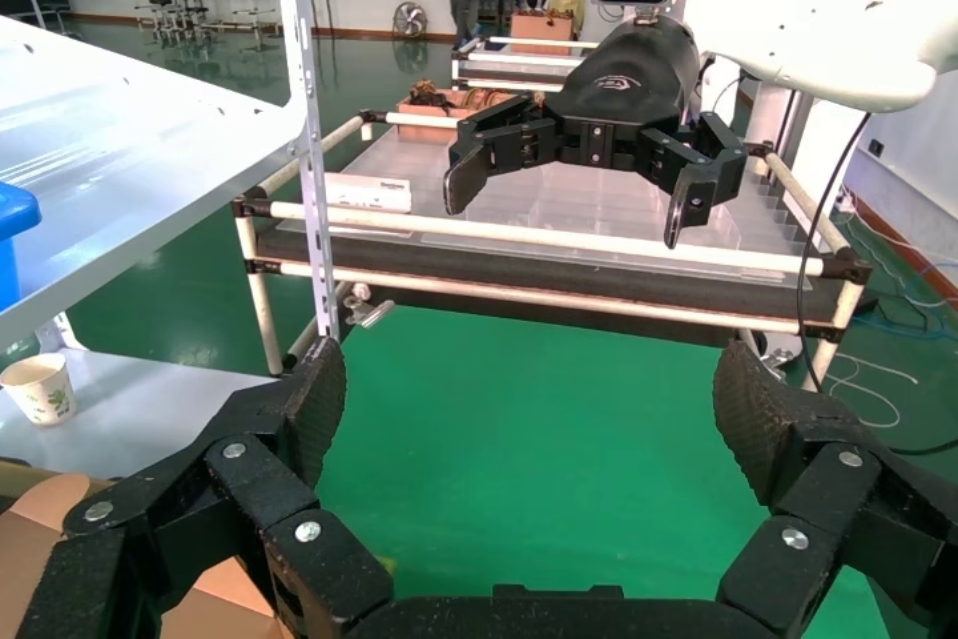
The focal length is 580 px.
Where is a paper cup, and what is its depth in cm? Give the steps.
Position in the image: (36, 378)
Endpoints: (27, 358), (50, 425)
Span in pixels = sqrt((50 - 27)**2 + (425 - 358)**2) = 71 px
True span ~ 9.5 cm
Depth = focal length * true span / span in pixels = 580 * 9.5 / 71 = 77.6 cm
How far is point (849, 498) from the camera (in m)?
0.094
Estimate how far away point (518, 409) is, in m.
0.671
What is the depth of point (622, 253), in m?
1.022
